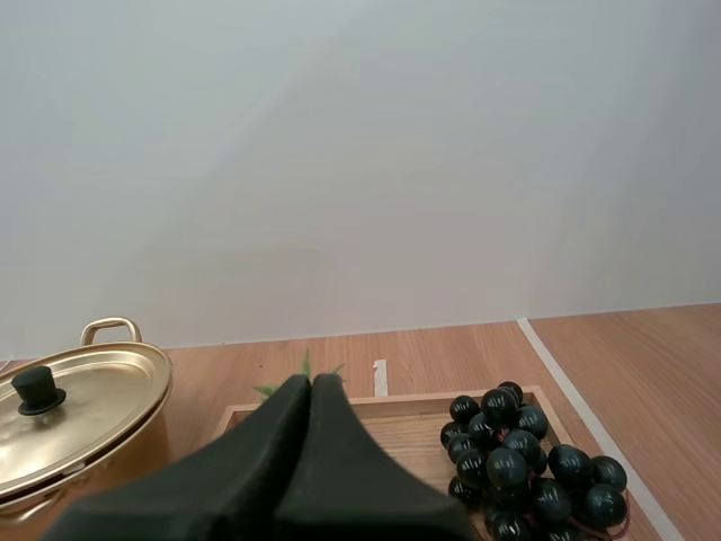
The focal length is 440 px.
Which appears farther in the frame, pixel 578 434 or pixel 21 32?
pixel 21 32

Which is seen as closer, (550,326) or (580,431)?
(580,431)

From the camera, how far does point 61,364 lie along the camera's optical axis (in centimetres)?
36.9

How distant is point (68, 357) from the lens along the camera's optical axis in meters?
0.374

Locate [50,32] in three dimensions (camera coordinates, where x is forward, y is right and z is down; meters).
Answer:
(0.390, -0.282, -0.219)

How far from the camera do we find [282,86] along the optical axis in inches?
16.15

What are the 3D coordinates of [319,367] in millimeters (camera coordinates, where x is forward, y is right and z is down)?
(456, -46, 97)

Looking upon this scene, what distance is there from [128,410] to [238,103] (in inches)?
11.28

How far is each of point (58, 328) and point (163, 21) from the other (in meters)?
0.371

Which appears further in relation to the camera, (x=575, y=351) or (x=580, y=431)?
(x=575, y=351)

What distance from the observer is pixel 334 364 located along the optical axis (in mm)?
458

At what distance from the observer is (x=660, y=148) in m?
0.435

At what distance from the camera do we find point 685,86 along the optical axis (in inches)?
16.28

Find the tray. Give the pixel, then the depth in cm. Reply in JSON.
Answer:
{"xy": [393, 401], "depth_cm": 35.6}

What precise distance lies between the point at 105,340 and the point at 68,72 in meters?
0.298

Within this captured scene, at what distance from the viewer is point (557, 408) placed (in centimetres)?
36.3

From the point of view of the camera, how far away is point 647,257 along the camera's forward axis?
47.7cm

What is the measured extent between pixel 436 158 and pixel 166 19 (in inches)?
10.94
